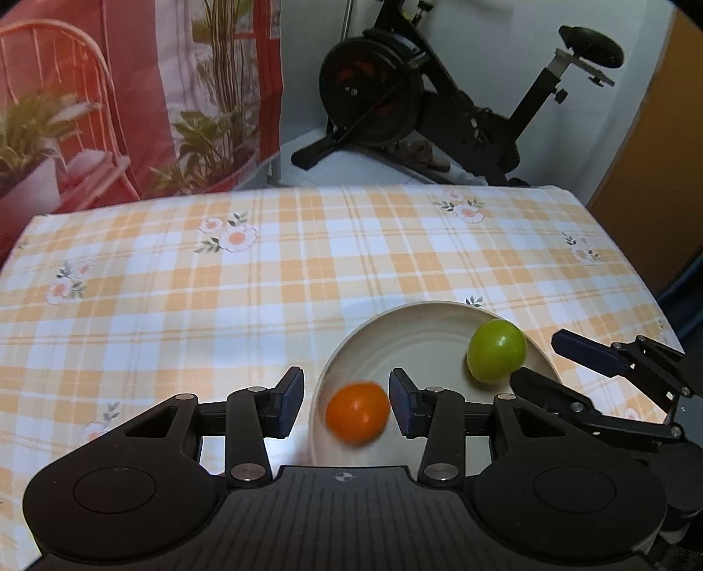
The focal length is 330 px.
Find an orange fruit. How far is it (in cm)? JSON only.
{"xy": [357, 413], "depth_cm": 18.7}
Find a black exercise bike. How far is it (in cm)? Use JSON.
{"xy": [377, 99], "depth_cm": 106.3}
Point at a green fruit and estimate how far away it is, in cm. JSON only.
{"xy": [496, 352], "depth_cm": 20.7}
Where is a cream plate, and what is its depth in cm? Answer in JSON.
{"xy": [423, 337], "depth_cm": 24.8}
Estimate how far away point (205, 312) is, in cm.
25.7
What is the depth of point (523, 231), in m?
0.360
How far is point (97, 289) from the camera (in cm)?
25.7
